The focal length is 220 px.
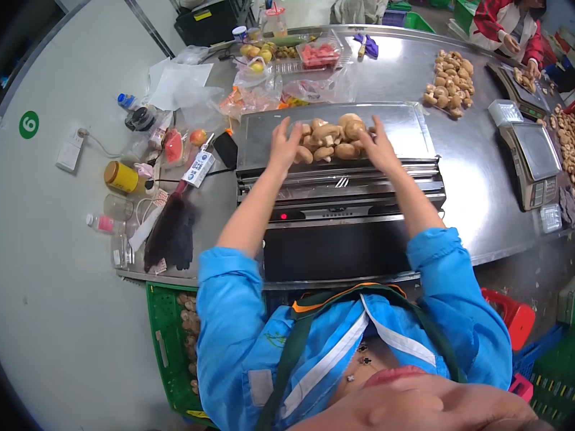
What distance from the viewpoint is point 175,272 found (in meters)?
0.684

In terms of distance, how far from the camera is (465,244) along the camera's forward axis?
0.483 m

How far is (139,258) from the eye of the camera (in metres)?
0.731

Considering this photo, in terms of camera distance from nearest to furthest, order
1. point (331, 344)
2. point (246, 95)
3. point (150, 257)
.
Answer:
1. point (331, 344)
2. point (150, 257)
3. point (246, 95)

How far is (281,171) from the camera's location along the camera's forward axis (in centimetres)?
40.5

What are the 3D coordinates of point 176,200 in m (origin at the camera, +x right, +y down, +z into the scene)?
(-0.351, -0.043, 0.631)

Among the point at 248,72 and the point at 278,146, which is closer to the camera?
the point at 278,146

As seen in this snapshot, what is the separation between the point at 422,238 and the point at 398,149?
0.732 feet

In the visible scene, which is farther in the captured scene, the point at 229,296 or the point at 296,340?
the point at 229,296

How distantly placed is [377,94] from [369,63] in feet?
0.674

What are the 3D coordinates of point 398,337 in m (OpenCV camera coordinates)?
(0.114, 0.130, 0.185)

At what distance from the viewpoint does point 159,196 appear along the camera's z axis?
0.752 metres

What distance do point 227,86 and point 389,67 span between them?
705 millimetres

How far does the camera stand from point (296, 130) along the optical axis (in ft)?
1.294

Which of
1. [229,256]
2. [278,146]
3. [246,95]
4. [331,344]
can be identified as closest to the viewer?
[331,344]

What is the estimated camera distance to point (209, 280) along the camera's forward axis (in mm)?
333

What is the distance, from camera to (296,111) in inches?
20.68

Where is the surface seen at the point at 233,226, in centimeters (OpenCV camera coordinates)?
(-9.2, 2.0, 37.0)

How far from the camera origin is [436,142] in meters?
0.617

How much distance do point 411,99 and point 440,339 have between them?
801mm

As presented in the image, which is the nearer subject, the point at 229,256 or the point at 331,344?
the point at 331,344

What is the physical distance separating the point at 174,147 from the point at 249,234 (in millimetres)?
571

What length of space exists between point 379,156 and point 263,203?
0.753 feet
